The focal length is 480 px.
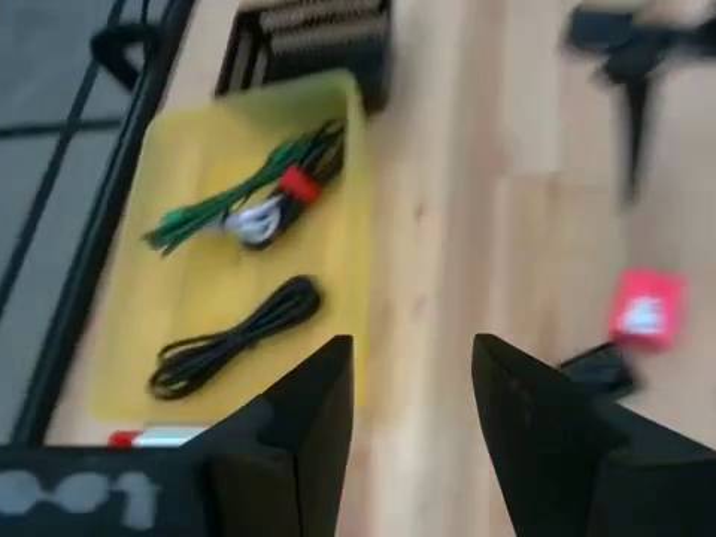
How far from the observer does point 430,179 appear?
0.382 meters

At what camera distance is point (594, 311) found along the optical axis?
30.6 cm

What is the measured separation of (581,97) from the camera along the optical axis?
0.367 m

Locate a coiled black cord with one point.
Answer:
[236,339]

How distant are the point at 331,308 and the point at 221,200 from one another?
0.411ft

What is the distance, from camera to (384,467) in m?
0.312

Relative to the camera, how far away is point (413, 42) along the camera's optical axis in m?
0.442

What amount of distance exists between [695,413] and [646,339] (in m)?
0.053

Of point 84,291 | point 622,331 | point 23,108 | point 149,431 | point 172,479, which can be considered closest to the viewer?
point 172,479

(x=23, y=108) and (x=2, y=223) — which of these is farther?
(x=23, y=108)

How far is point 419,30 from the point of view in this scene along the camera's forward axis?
44.5cm

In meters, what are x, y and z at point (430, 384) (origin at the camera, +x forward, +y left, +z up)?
(0.323, -0.049, -0.078)

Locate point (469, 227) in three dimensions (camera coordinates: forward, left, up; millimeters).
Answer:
(356, -83, 30)

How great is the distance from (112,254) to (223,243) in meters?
0.121

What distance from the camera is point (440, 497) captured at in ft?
0.965

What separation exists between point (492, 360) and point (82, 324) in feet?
1.461

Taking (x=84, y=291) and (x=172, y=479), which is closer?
(x=172, y=479)

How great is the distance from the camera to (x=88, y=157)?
1.872 metres
